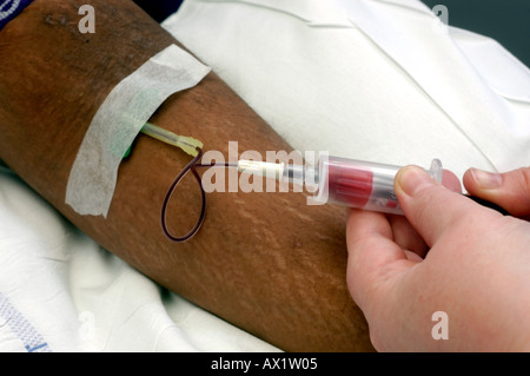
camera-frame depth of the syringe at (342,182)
Roughly 29.0 cm from the viewpoint.
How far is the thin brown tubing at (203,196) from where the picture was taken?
Around 31.6 cm.
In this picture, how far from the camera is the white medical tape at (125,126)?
Looks like 32.2 cm.
